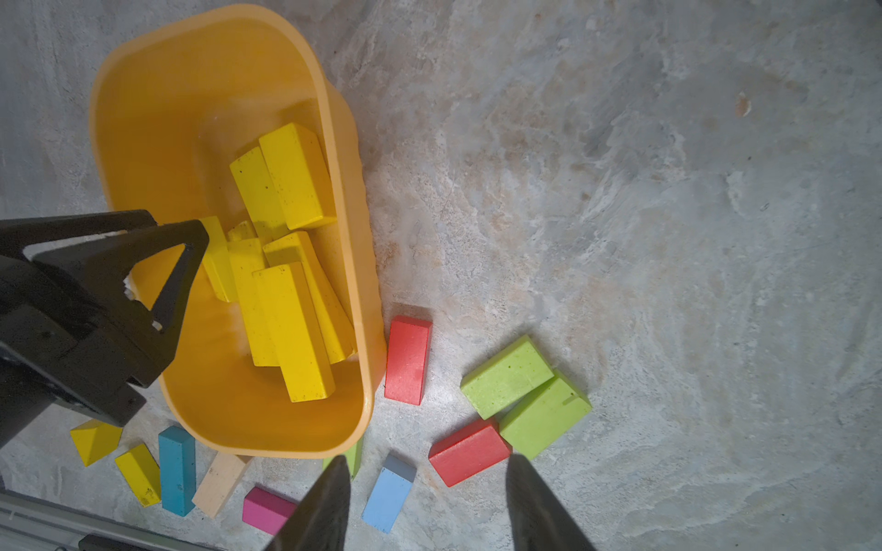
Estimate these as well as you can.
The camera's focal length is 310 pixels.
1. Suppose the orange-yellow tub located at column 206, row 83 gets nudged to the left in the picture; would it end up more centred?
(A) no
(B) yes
A
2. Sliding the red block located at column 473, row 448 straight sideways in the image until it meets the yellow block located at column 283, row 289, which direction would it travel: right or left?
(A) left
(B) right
A
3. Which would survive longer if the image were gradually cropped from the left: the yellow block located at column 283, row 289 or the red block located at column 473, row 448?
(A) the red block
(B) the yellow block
A
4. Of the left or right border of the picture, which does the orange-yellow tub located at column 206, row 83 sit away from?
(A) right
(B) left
A
